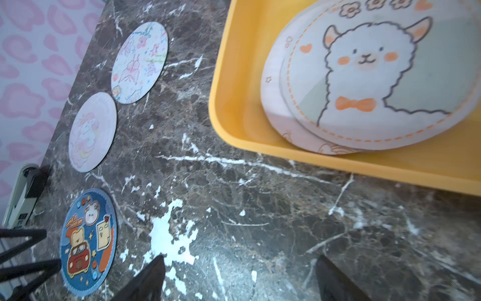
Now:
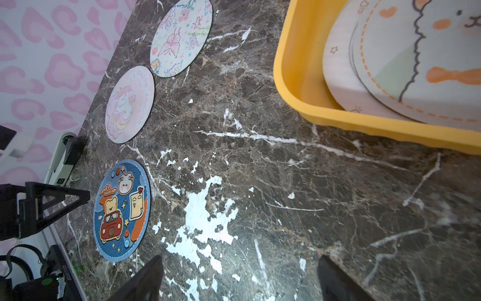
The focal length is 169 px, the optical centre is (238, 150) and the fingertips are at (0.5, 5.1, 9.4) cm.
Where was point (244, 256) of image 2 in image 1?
[204, 274]
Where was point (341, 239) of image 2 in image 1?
[283, 249]
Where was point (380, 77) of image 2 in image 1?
[302, 104]
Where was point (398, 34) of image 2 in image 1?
[314, 67]
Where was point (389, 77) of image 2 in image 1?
[309, 105]
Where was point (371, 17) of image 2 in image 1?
[294, 51]
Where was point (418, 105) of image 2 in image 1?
[331, 129]
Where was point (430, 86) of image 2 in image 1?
[338, 112]
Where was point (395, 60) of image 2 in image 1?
[313, 90]
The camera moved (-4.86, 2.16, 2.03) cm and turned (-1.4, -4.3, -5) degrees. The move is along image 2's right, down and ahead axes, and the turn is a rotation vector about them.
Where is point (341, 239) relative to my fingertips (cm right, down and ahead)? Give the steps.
In image 1: (283, 249)
Lens distortion: small
With the camera's turn undone = (283, 249) rotated by (1.4, 4.3, 5) degrees = (287, 250)
Parallax in x = 287 - 341 = -54 px
Pixels from centre = 287 - 238 = 49 px
Depth = (focal length * move right - pixels from centre * move ahead) / parallax = (169 * (-4.86) - 49 * 2.03) / (-54) = (-821.34 - 99.47) / (-54) = -920.81 / (-54) = 17.1 cm
Right of the camera ~ 10.5 cm
Down from the camera ~ 8.3 cm
From the fingertips = (right, down, depth) - fingertips = (10.5, 8.3, 17.1) - (0.5, 5.1, 9.4) = (10.0, 3.2, 7.7) cm
Between the fingers? no
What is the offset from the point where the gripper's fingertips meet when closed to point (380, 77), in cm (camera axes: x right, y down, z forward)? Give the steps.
In image 1: (302, 104)
Lens distortion: small
With the camera's turn undone = (302, 104) rotated by (1.4, 4.3, 5) degrees = (322, 104)
Parallax in x = 322 - 380 = -58 px
Pixels from centre = 322 - 238 = 84 px
Depth = (focal length * move right - pixels from centre * move ahead) / parallax = (169 * (-4.86) - 84 * 2.03) / (-58) = (-821.34 - 170.52) / (-58) = -991.86 / (-58) = 17.1 cm
Right of the camera ~ 14.4 cm
Down from the camera ~ -7.0 cm
From the fingertips = (right, down, depth) - fingertips = (14.4, -7.0, 17.1) - (0.5, 5.1, 9.4) = (13.9, -12.1, 7.7) cm
Between the fingers? no
